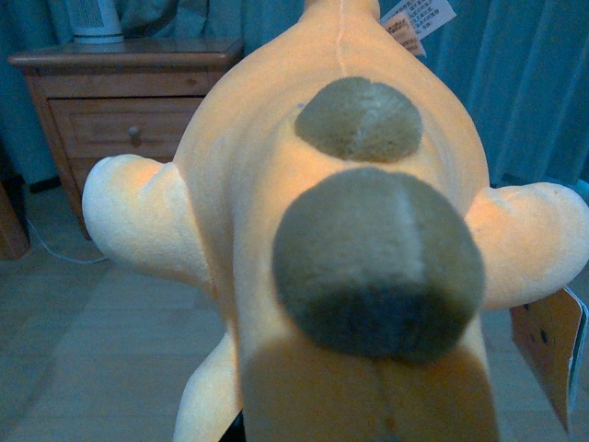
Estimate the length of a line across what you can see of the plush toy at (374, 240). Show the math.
Physical size ~ 12.3 cm
Edges: (185, 389), (483, 156)
Size in the image = sqrt((483 - 185)**2 + (389 - 156)**2) = 378 px
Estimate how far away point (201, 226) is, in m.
0.109
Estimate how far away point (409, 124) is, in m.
0.061
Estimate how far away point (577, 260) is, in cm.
10.9
